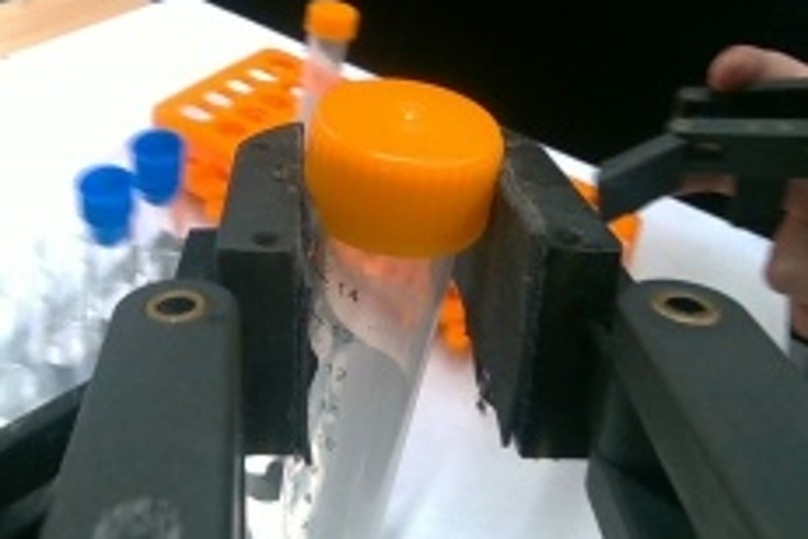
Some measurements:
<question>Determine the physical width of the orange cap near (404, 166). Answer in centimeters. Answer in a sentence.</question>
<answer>A gripper closing on the orange cap near (404, 166) needs an opening of about 2.3 cm.</answer>
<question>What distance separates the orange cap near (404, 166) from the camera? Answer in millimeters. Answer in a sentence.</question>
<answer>From the viewpoint of this photo, the orange cap near (404, 166) is 86 mm away.</answer>
